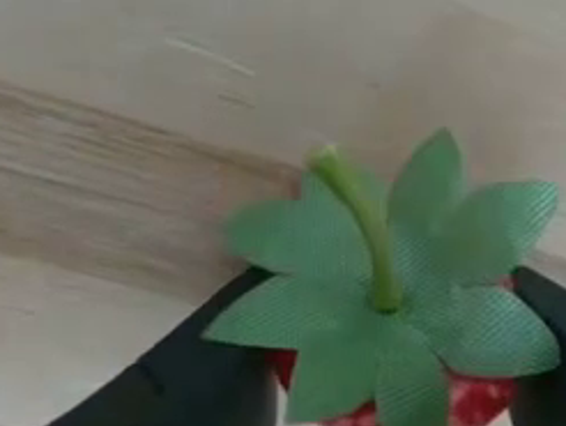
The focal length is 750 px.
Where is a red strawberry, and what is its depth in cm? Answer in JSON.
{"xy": [385, 323], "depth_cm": 8.9}
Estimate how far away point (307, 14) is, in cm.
9.0
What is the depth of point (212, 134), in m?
0.10
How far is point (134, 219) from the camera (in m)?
0.10
